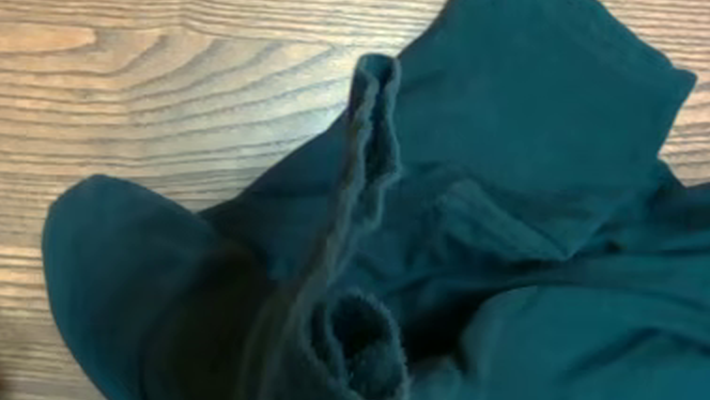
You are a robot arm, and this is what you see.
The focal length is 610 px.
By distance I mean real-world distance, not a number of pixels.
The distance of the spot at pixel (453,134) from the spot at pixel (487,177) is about 3 cm.
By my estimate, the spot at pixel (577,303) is 33 cm from the camera.
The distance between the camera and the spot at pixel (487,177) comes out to 35 cm.
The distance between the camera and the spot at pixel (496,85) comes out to 35 cm.
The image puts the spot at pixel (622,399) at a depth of 33 cm.
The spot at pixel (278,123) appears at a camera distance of 33 cm.
